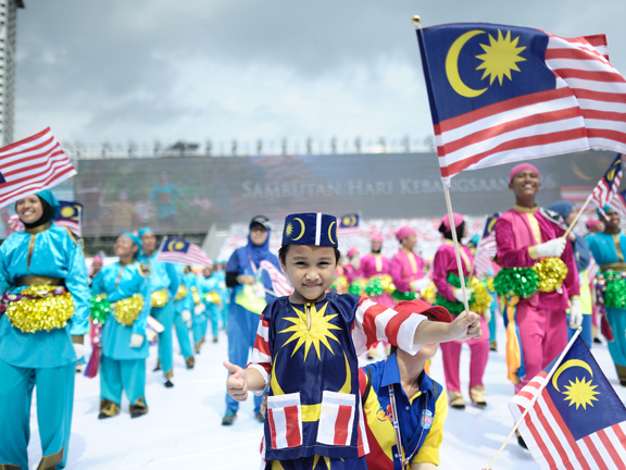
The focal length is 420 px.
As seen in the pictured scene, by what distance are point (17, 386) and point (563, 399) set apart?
3.79 meters

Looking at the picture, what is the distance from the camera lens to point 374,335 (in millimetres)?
1830

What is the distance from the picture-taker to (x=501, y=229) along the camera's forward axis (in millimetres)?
3886

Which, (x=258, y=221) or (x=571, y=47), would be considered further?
(x=258, y=221)

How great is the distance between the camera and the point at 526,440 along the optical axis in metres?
2.26

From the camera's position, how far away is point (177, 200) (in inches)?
1445

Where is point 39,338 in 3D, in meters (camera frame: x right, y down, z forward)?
(-2.13, 0.81, 3.32)

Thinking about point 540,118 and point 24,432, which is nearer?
point 540,118

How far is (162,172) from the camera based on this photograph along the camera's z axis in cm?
3701

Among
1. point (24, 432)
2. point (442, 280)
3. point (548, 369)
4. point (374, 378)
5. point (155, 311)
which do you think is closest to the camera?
point (374, 378)

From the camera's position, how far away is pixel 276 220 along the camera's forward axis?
118ft

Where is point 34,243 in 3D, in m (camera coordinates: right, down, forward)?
(-2.23, 0.07, 3.41)

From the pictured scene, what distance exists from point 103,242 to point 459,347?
36.9 meters

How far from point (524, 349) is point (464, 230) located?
2440 millimetres

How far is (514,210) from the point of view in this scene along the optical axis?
3.95 metres

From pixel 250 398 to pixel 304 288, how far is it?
452 cm

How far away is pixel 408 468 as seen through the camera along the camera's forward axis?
200cm

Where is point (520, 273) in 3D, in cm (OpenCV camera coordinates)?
(181, 34, 367)

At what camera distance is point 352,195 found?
3880 centimetres

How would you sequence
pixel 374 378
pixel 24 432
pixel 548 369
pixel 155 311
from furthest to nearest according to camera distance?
pixel 155 311
pixel 24 432
pixel 548 369
pixel 374 378

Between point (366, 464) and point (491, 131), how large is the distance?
1.71 metres

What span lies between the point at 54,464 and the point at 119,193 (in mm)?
36229

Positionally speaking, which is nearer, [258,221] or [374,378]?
[374,378]
